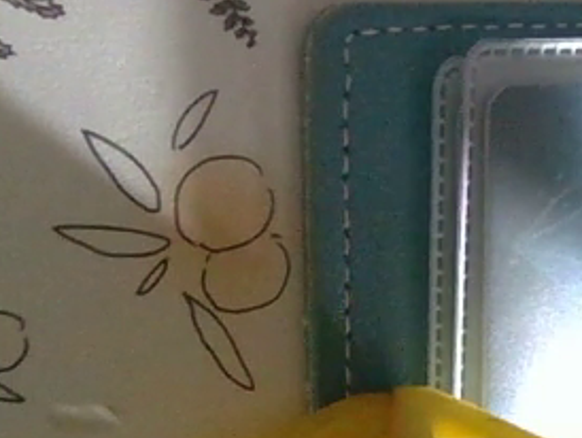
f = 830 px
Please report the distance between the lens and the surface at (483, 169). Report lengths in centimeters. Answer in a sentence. The depth is 9.0 centimetres.
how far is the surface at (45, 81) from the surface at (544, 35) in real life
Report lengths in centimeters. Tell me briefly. 5.4 centimetres
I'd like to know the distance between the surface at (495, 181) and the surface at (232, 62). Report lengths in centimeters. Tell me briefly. 3.2 centimetres or so.
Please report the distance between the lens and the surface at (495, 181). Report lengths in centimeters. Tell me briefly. 9.1 centimetres or so.
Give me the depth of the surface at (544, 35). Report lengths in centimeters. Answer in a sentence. It's about 9.2 centimetres away.
